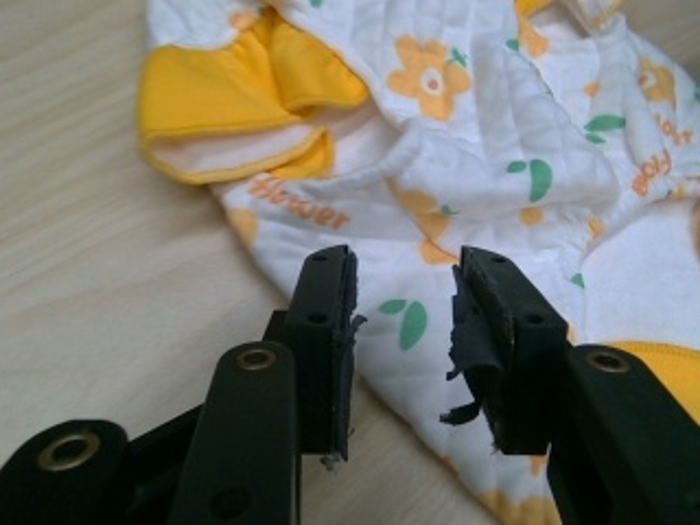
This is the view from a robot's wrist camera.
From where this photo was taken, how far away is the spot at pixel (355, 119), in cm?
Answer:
15.8 cm
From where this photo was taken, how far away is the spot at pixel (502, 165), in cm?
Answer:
14.2 cm
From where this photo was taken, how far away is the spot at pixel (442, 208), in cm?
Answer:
13.2 cm
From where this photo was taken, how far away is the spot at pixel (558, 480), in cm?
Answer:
7.0 cm
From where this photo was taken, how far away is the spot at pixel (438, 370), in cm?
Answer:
10.5 cm
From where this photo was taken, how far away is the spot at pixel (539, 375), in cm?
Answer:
7.2 cm
